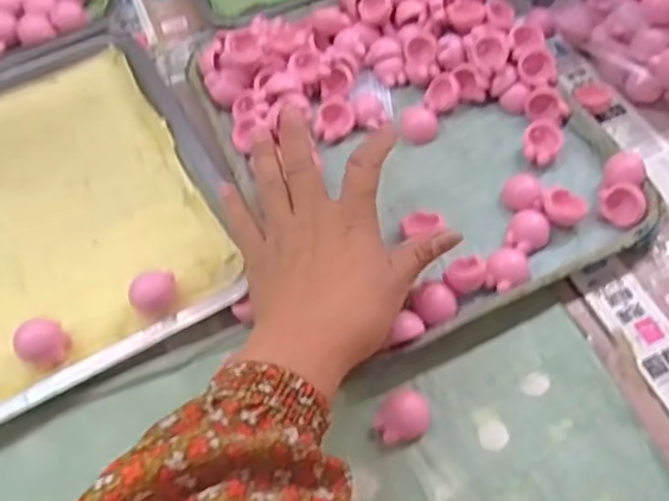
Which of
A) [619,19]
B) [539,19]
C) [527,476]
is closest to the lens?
[527,476]

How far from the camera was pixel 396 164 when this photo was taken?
542mm

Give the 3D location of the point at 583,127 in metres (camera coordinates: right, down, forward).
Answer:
(0.190, -0.094, 0.524)

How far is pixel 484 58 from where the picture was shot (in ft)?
1.797

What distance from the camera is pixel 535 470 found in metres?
0.410

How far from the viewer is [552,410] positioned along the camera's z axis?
42.6 centimetres

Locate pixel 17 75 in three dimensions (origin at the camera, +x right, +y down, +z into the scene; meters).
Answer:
(-0.271, -0.151, 0.630)

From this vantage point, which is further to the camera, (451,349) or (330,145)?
(330,145)

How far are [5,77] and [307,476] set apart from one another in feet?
1.580

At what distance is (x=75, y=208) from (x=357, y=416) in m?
0.277

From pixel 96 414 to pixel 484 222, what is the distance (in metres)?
0.285

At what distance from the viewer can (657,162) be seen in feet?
1.685

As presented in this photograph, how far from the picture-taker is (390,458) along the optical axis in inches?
16.70

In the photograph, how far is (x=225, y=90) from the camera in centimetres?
57.5

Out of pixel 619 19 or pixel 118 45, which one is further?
pixel 118 45

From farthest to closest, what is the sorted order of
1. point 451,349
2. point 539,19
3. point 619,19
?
point 539,19 > point 619,19 > point 451,349

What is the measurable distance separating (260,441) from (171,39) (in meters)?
0.461

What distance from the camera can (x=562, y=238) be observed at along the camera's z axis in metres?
0.486

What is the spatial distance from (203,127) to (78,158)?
107 millimetres

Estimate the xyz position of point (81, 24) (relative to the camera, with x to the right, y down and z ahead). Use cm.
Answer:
(-22.6, -20.3, 64.9)

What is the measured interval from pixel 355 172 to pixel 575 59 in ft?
0.880

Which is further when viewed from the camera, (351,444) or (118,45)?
(118,45)

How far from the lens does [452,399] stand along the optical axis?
437 mm
